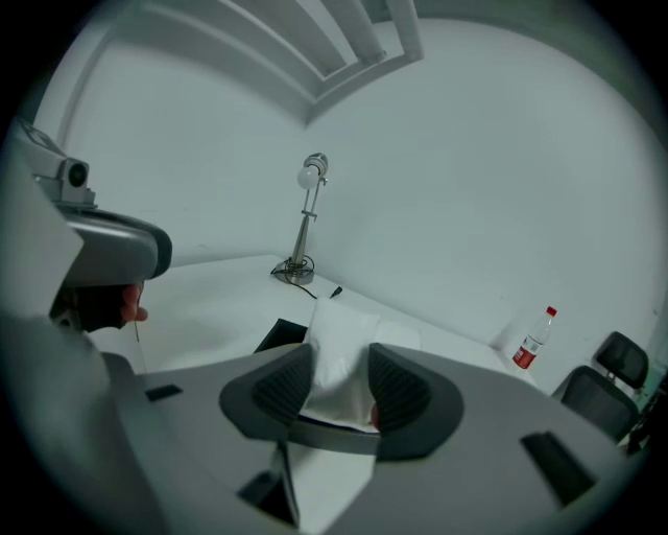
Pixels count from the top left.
(1) I'd like to know how much farther the surface at (391, 208) is than the surface at (335, 316) from where the camera is. Report lengths in centimetres. Roughly is fine.
Solution: About 41 centimetres.
(2) what is distance of the surface at (350, 154) to the camera
Report lengths in centimetres. Roughly is fine.
Solution: About 57 centimetres.
(3) Depth reading at the white tissue at (336, 346)? Report lengths in centimetres. Roughly is fine.
Solution: About 11 centimetres.
(4) How far is the surface at (350, 154) away from the white tissue at (336, 346)? Report lengths in centimetres. Roughly is fine.
Solution: About 70 centimetres.
(5) If I'm looking through this camera, how far away is the surface at (261, 300)? Report lengths in centimetres. Roughly is fine.
Solution: About 41 centimetres.
